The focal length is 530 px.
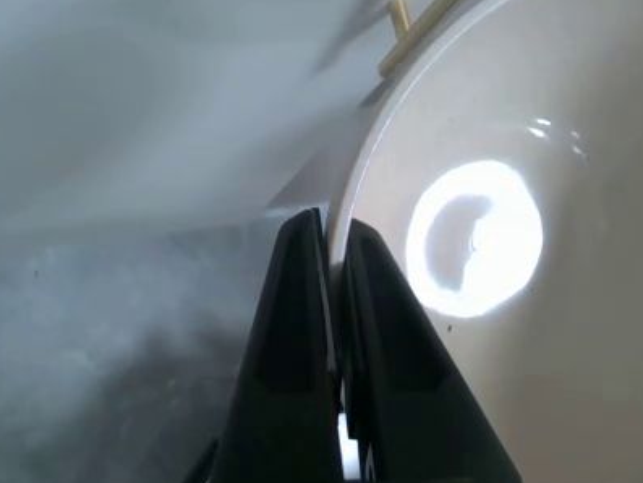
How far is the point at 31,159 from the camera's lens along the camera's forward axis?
0.362 metres

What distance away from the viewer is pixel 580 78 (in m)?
0.150

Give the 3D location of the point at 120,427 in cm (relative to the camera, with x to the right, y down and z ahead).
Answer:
(-27.5, 25.4, 69.9)

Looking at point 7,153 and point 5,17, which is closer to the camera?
point 5,17

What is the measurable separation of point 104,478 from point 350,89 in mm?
605

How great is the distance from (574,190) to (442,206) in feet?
0.141

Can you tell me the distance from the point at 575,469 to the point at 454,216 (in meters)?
0.081

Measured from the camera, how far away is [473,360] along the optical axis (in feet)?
0.563

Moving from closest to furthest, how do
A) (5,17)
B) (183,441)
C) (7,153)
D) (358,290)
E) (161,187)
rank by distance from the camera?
(358,290)
(5,17)
(7,153)
(161,187)
(183,441)

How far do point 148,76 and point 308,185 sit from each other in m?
0.467

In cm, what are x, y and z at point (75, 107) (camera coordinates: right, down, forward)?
(-14.6, -7.9, 30.7)

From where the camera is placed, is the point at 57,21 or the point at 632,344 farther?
the point at 57,21

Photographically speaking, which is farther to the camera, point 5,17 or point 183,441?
point 183,441

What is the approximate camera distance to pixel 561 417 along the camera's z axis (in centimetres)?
16.3

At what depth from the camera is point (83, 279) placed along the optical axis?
0.715m

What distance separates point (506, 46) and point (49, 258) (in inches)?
28.07

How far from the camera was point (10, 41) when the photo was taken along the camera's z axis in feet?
0.757

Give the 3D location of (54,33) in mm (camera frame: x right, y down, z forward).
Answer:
(-121, -94, 234)

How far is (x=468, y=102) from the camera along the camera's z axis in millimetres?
145

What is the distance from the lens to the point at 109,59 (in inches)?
10.48

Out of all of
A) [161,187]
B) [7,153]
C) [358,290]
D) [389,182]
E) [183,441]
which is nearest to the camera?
[358,290]

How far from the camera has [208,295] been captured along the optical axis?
782 mm

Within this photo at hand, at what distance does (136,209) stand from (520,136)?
45.6 cm
